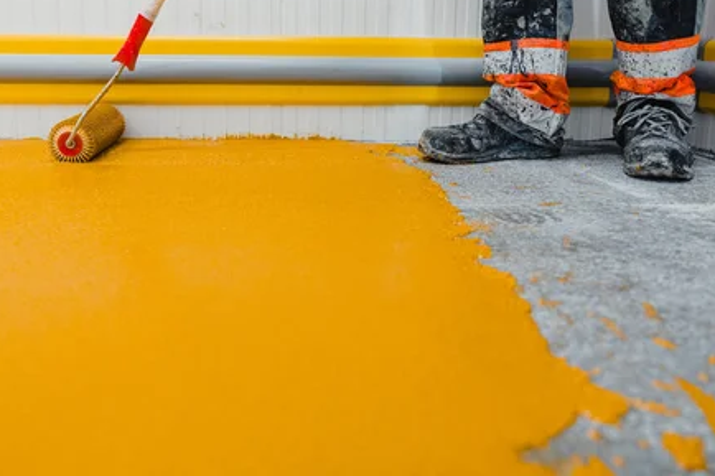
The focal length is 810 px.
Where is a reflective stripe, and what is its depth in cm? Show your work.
Location: (658, 60)
Edge pixels: (618, 63), (696, 55)
Size in pixels = √((696 − 618)² + (63 − 55)²) = 78 px
Physical size ≈ 15.2 cm
Distance = focal length × physical size ÷ size in pixels = 810 × 15.2 ÷ 78 = 157.8 cm
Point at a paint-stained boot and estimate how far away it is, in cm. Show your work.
Location: (481, 142)
Edge pixels: (419, 140), (559, 145)
Size in pixels = √((559 − 419)² + (145 − 140)²) = 140 px
Physical size ≈ 29.2 cm
Distance = focal length × physical size ÷ size in pixels = 810 × 29.2 ÷ 140 = 168.9 cm
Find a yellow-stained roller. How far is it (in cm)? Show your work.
Location: (86, 135)
Edge pixels: (51, 152), (122, 117)
Size in pixels = √((122 − 51)² + (152 − 117)²) = 79 px
Physical size ≈ 16.2 cm
Distance = focal length × physical size ÷ size in pixels = 810 × 16.2 ÷ 79 = 166.1 cm
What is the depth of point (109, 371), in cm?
86.3
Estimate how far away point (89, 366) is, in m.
0.869
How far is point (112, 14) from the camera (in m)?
1.912
